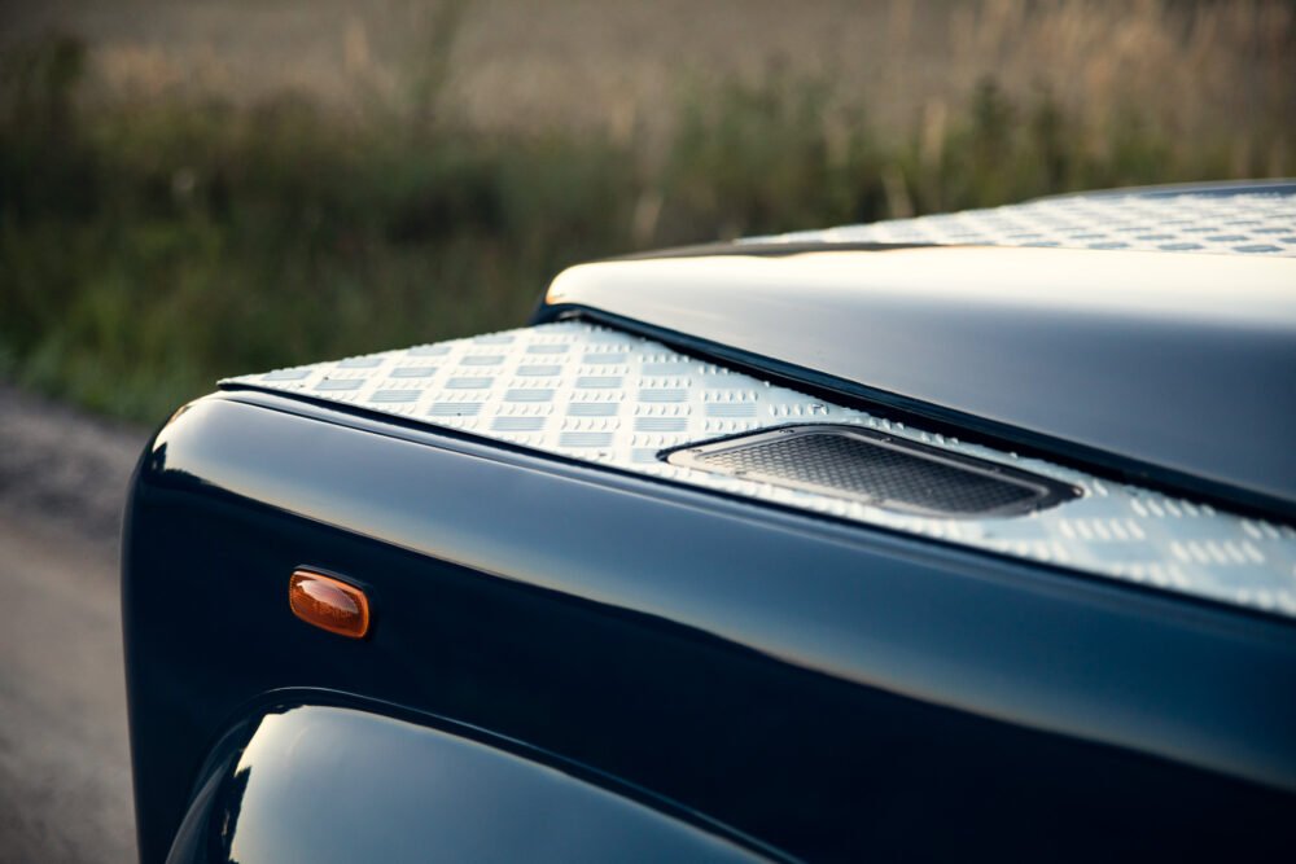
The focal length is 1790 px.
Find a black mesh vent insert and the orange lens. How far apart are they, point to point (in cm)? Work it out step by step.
Black mesh vent insert: at (878, 472), depth: about 108.6 cm
Orange lens: at (329, 604), depth: about 114.4 cm
Offset in the image plane: about 35.4 cm
Depth offset = 114.4 - 108.6 = 5.8 cm
Distance = sqrt(offset in the image plane^2 + depth offset^2) = sqrt(35.4^2 + 5.8^2) = 35.9 cm
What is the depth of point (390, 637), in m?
1.119
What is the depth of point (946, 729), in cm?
93.5
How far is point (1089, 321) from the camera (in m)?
1.141
